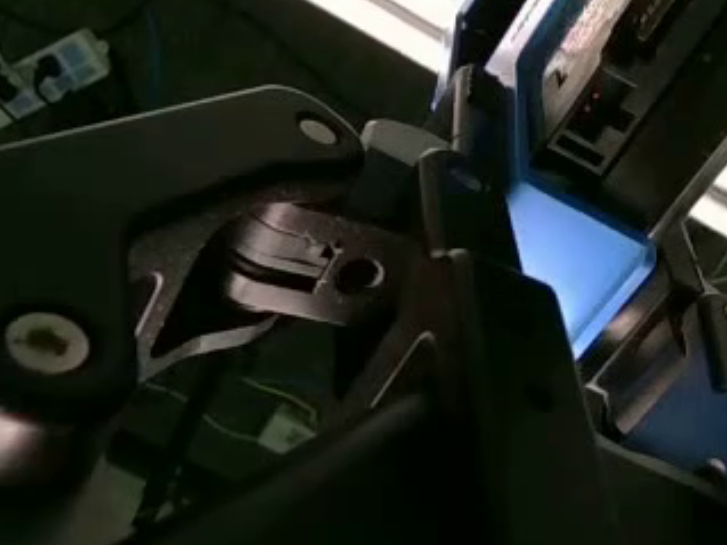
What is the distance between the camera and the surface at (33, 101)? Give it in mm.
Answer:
Approximately 1393 millimeters.
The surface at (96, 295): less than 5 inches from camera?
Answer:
Yes
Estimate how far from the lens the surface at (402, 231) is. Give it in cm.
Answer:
It's about 11.2 centimeters away.
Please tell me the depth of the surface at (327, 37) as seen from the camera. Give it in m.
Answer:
Roughly 1.295 meters from the viewpoint.
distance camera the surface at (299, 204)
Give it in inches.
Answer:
Roughly 4.2 inches from the viewpoint.
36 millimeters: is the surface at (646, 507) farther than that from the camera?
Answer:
Yes
